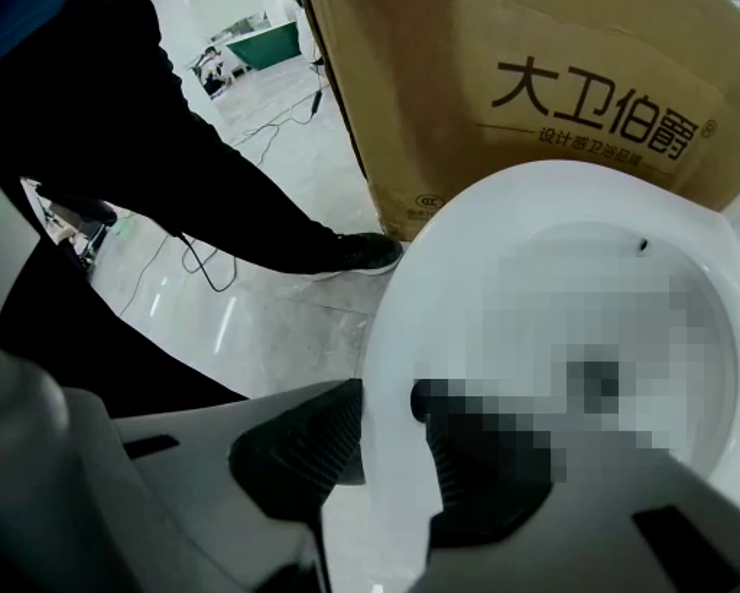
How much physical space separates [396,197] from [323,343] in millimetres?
400

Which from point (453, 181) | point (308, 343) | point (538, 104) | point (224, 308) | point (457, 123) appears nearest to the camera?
point (538, 104)

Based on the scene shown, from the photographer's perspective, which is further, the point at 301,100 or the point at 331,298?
the point at 301,100

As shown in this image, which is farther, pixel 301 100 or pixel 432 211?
pixel 301 100

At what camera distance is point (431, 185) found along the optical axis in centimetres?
38.4

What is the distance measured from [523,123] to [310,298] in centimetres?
60.7

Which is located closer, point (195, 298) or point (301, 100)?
point (195, 298)

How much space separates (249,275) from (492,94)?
780 millimetres

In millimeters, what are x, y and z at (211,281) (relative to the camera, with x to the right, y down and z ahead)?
(-598, -45, 740)

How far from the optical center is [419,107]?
24.2 cm

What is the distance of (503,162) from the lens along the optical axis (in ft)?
0.91

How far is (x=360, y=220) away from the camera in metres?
0.68

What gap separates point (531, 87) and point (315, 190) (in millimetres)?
766

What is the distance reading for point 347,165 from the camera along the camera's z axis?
0.78 m

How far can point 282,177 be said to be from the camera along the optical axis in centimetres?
87.4

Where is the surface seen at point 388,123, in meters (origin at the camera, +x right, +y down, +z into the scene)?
(0.023, -0.273, 0.284)

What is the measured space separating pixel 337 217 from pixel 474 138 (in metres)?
0.53

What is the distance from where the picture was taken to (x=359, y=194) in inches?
28.15

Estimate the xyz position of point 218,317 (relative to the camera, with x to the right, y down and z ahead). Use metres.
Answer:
(-0.515, 0.079, 0.682)

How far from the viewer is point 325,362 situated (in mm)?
544

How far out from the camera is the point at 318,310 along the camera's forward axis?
59.0cm

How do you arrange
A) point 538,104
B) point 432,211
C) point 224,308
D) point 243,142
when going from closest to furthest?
point 538,104, point 432,211, point 224,308, point 243,142

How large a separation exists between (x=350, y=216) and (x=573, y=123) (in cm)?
63.0
